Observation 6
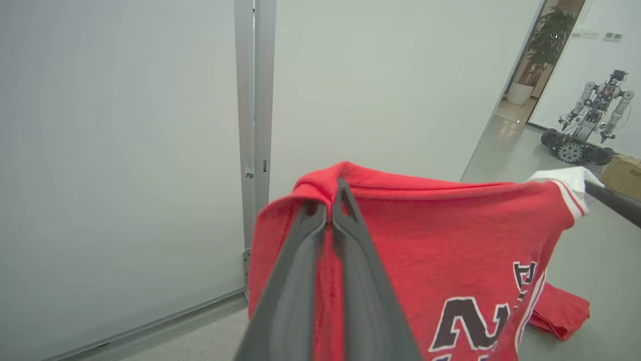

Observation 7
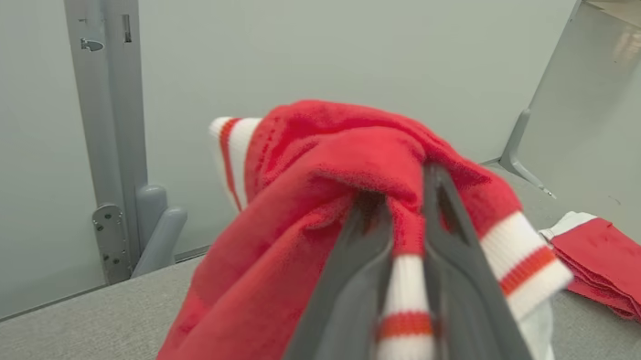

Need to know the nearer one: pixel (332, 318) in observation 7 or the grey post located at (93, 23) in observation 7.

pixel (332, 318) in observation 7

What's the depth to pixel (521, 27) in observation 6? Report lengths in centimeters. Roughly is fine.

77 cm

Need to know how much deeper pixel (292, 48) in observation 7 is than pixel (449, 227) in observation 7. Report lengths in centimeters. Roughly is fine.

59 cm

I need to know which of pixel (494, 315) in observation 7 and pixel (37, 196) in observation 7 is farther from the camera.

pixel (37, 196) in observation 7

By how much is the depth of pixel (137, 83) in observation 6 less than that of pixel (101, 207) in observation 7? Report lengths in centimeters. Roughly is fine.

30 cm

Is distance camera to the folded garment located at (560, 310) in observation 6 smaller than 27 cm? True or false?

false

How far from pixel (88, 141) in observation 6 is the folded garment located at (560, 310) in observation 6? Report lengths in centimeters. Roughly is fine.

89 cm

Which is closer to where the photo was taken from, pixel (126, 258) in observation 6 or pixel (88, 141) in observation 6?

pixel (88, 141) in observation 6

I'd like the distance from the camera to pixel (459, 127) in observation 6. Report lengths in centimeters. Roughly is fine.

91 cm

